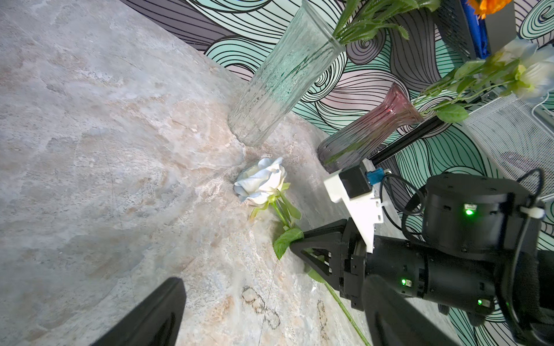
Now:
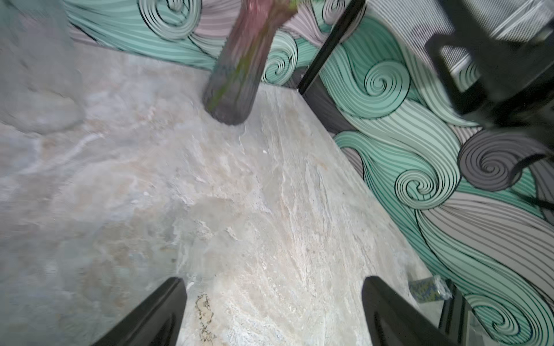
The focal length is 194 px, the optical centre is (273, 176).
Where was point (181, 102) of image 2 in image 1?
[305, 147]
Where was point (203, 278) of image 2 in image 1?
[321, 288]
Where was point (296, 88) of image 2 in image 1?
[370, 159]
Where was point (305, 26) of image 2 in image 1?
hidden
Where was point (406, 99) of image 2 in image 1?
hidden
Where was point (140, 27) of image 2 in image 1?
hidden
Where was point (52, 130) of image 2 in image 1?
[252, 145]
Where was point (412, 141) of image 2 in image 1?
hidden
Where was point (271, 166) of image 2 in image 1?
hidden
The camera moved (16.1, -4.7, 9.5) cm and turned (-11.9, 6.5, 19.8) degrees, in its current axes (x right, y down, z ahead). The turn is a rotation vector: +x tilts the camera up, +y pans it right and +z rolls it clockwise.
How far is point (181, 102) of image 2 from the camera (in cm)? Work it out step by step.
Match in image 1: (305, 147)
Lens distortion: small
Without the rotation = (305, 147) rotated by (11.9, -6.5, -19.8) degrees = (265, 99)
Parallax in x = 265 - 181 = 84 px
Pixels from centre = 265 - 273 = -8 px
Depth = (focal length * move right - pixels from centre * move ahead) / parallax = (194 * 16.1 - (-8) * 9.5) / 84 = (3123.4 - (-76)) / 84 = 3199.4 / 84 = 38.1 cm
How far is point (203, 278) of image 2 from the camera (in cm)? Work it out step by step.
Match in image 1: (321, 288)
Lens distortion: small, but non-square pixels can throw off triangulation
Depth ~ 23.4 cm
